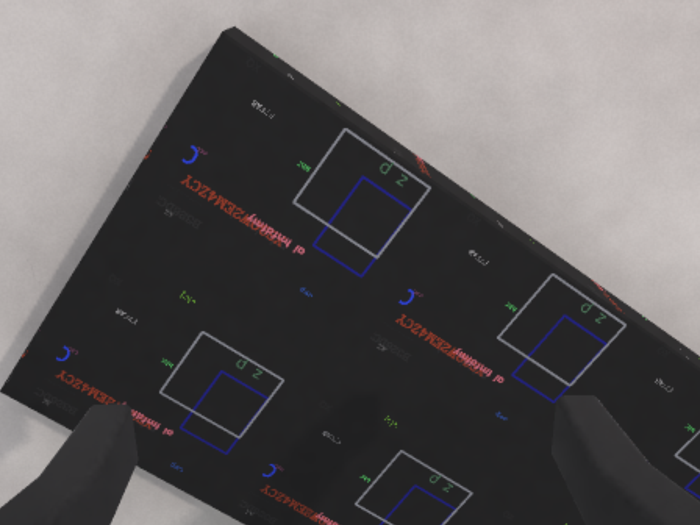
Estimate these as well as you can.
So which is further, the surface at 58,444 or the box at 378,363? The surface at 58,444
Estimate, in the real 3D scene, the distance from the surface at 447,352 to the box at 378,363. 0.020 m
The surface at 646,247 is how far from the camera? 0.225 m
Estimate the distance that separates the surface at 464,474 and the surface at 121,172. 0.135 m
